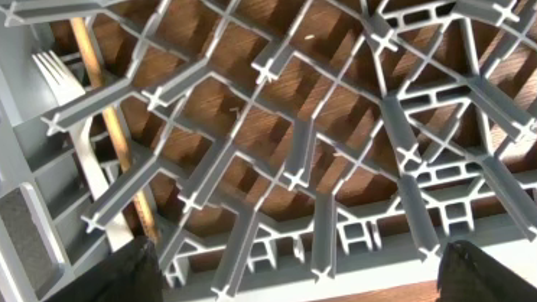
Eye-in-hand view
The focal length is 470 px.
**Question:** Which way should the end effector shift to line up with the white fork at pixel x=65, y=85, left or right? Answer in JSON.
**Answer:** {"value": "left"}

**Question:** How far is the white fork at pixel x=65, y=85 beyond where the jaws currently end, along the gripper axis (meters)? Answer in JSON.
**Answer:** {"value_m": 0.190}

